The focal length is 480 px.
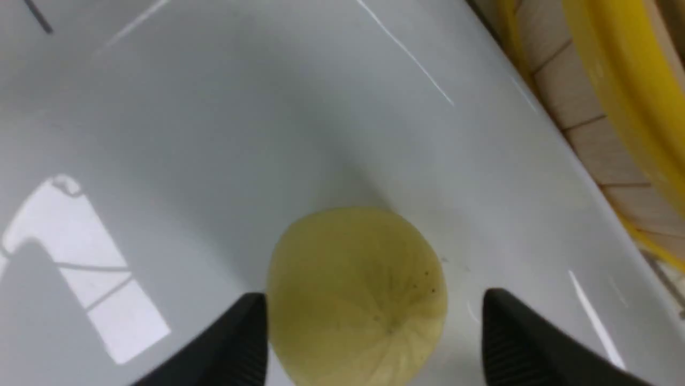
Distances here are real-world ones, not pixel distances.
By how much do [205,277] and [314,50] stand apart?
8.5 cm

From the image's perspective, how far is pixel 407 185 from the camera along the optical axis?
156 mm

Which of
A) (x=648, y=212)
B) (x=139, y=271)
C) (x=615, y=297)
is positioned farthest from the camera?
(x=139, y=271)

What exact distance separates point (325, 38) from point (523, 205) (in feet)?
0.264

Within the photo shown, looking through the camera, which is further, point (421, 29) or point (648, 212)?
point (421, 29)

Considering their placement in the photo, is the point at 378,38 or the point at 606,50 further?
the point at 378,38

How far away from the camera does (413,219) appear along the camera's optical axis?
0.156 m

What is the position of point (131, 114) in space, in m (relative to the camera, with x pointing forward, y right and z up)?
(0.166, -0.075, 0.030)

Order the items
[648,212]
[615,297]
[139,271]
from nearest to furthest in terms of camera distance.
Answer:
[648,212]
[615,297]
[139,271]

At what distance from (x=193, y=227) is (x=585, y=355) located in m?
0.127

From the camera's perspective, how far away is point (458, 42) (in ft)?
0.452

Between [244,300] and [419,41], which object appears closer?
[244,300]

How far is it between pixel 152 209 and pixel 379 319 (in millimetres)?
95

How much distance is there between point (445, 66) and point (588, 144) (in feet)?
0.151

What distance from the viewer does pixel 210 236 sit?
0.167 metres

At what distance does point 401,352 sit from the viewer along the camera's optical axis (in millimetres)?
119

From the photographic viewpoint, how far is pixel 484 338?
11.5 centimetres

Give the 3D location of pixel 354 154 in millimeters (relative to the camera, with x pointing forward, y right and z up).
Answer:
(158, 0, 15)

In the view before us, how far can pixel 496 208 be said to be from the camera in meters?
0.150

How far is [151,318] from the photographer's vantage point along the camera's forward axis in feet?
0.561

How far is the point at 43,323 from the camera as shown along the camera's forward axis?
0.577ft

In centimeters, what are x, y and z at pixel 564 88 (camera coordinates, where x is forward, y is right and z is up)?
(12.0, 5.2, 2.8)

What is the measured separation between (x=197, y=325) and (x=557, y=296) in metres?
0.119
